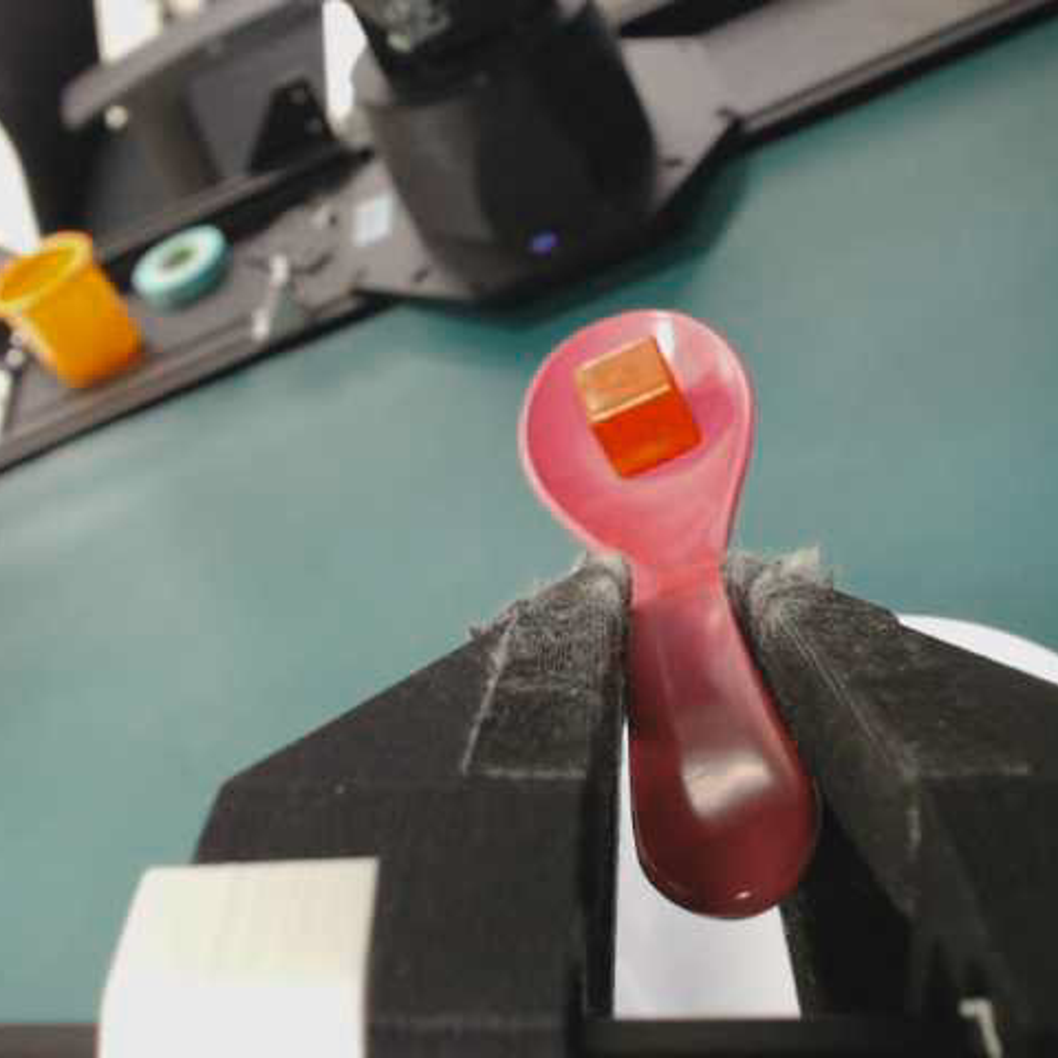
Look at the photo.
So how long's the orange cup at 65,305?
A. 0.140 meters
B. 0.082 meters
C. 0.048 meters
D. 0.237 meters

B. 0.082 meters

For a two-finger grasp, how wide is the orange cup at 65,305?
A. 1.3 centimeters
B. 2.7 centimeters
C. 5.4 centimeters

C. 5.4 centimeters

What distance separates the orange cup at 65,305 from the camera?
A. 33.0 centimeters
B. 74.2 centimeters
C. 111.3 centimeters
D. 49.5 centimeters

B. 74.2 centimeters

